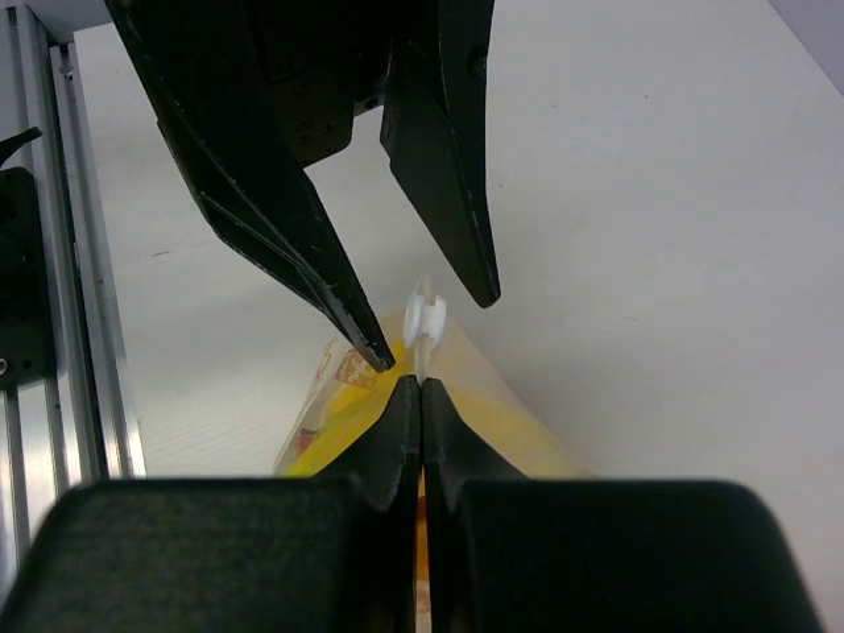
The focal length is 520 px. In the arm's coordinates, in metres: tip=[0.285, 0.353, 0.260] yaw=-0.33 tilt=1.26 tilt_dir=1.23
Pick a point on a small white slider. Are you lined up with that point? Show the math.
Small white slider: at (423, 317)
Spot straight below the gripper: (417, 477)
Offset right in the image ≈ 0.000 m
Offset up in the image ≈ 0.017 m
Image right, in the arm's axes = (cos(yaw), sin(yaw)) = (cos(-0.33), sin(-0.33)) = (0.946, -0.324)
Image up, in the arm's axes = (-sin(yaw), cos(yaw)) = (0.324, 0.946)
Move = offset right * image right + offset up * image up = 0.000 * (0.946, -0.324) + 0.017 * (0.324, 0.946) = (0.006, 0.016) m
New position = tip + move = (0.285, 0.353) + (0.006, 0.016) = (0.291, 0.369) m
Distance to move = sqrt(0.006^2 + 0.016^2) = 0.017 m
Lined up (within 0.02 m)? 0.017 < 0.02, so yes
